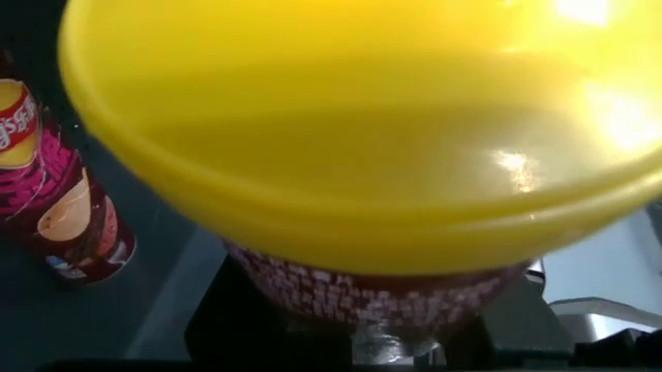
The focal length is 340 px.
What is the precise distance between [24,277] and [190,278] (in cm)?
13.5

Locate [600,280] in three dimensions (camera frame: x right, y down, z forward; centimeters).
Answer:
(38.1, 12.8, 47.0)

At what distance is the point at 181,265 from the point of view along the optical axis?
31.2 centimetres

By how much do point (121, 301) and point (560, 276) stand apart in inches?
20.58

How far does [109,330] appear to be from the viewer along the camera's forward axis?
0.268 m

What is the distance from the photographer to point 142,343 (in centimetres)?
26.5

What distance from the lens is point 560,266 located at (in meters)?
0.469

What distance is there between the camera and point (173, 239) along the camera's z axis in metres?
0.327

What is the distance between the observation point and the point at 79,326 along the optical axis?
26.7cm

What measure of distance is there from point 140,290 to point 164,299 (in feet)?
0.077

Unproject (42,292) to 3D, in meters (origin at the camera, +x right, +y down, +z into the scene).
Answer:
(-0.240, 0.086, 0.278)

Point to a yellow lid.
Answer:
(352, 134)

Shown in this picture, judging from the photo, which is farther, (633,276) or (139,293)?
(633,276)

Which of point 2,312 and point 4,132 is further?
point 2,312

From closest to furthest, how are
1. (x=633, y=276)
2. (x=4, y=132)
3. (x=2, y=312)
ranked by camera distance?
(x=4, y=132) < (x=2, y=312) < (x=633, y=276)

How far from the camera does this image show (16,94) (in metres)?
0.196

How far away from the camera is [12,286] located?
0.905ft

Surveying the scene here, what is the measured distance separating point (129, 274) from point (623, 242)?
2.237 ft
